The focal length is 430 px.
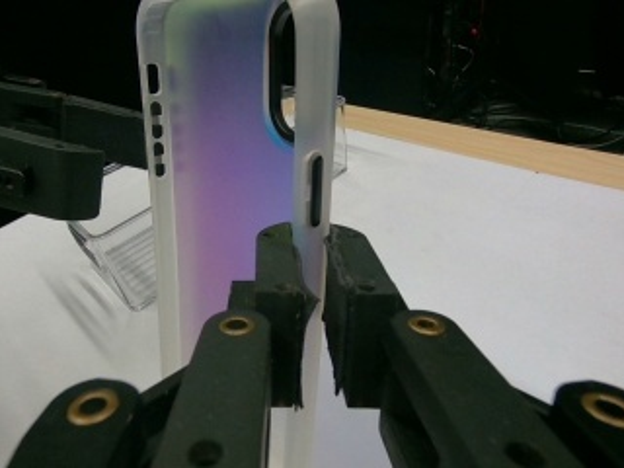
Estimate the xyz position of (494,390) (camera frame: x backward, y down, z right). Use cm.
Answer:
(-5.8, 2.1, 2.4)

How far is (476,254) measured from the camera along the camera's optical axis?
1.042 ft

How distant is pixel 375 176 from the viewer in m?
0.420

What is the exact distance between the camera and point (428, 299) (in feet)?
0.949

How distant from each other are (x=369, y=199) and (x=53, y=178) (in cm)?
29.3

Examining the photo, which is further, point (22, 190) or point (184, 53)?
point (22, 190)

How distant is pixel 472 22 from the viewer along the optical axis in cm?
180.0

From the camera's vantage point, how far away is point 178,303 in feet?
0.477

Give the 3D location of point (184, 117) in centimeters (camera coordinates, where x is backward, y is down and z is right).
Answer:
(-11.1, -3.1, -3.4)

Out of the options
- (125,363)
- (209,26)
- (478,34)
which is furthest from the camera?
(478,34)

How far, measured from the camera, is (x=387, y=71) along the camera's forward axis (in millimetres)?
1641

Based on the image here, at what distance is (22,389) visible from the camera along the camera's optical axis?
26.4 cm

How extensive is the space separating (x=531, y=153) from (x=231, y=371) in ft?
1.548

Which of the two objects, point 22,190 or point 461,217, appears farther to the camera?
point 461,217

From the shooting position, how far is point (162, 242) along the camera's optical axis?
5.26 inches

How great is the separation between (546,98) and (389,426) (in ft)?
6.574

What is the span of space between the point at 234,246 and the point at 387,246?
0.223 m

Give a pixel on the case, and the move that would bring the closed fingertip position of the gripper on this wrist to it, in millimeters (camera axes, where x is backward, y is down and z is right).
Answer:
(227, 168), offset (-3, -24, -22)
